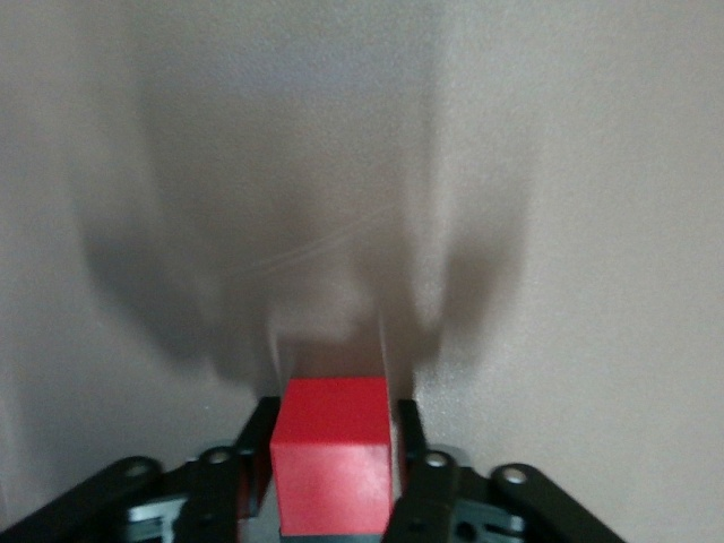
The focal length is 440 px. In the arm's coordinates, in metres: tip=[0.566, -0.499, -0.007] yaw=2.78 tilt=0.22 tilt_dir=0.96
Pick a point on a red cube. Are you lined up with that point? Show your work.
Red cube: pixel (334, 463)
Going straight down, the gripper lands at: (337, 442)
Gap right in the image ≈ 0.004 m
Gap up in the image ≈ 0.023 m (as if seen from straight overhead; perspective puts the point's pixel below the landing spot)
Image right, in the arm's axes = (cos(yaw), sin(yaw)) = (cos(2.78), sin(2.78)) = (-0.935, 0.354)
Image up, in the arm's axes = (-sin(yaw), cos(yaw)) = (-0.354, -0.935)
Move = gap right × image right + gap up × image up = 0.004 × (-0.935, 0.354) + 0.023 × (-0.354, -0.935) = (-0.012, -0.020) m
New position = tip + move = (0.566, -0.499) + (-0.012, -0.020) = (0.554, -0.519) m
Distance to move = √((-0.012)² + (-0.020)²) = 0.023 m
Lined up (within 0.02 m)? 0.023 ≥ 0.02, so no
